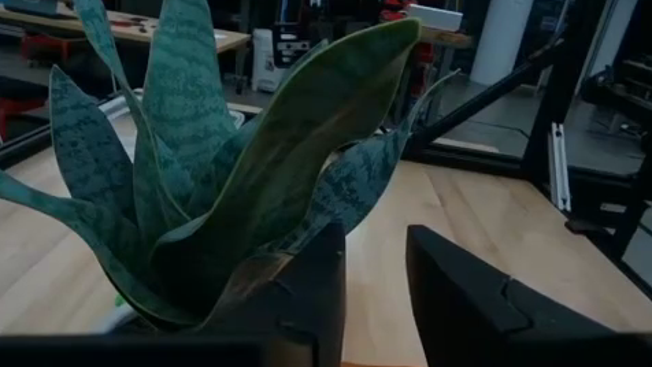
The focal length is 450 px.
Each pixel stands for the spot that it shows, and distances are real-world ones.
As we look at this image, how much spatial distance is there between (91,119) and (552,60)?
69.7 cm

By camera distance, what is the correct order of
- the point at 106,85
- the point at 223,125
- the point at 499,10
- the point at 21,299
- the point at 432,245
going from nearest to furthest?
1. the point at 432,245
2. the point at 223,125
3. the point at 21,299
4. the point at 106,85
5. the point at 499,10

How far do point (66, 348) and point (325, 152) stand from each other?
3.53 inches

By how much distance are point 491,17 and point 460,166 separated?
16.718ft

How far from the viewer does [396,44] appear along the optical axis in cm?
9.9

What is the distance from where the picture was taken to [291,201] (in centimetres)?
13.4

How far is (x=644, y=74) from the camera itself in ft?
2.807

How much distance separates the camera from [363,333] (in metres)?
0.342

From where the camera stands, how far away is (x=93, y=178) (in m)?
0.177

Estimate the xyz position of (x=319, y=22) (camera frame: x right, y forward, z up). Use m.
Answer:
(-0.007, 0.543, 0.199)

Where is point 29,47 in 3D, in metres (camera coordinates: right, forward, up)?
(-2.479, 3.714, 1.142)

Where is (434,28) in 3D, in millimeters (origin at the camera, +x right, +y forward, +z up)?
(587, 2348, 837)

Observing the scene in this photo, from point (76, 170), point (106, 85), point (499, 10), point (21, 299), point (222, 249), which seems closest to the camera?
point (222, 249)

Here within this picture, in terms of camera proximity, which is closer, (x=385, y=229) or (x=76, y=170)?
(x=76, y=170)

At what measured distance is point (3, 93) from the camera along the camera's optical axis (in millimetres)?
2596

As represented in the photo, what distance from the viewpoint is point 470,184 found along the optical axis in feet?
2.275

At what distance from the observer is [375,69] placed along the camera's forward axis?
0.333ft

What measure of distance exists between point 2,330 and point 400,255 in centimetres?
33.1

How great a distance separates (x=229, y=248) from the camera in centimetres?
14.1

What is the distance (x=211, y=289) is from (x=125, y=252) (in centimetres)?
3.5

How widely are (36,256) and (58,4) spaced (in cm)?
228.5

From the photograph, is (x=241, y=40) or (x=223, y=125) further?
(x=241, y=40)

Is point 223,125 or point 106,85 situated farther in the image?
point 106,85
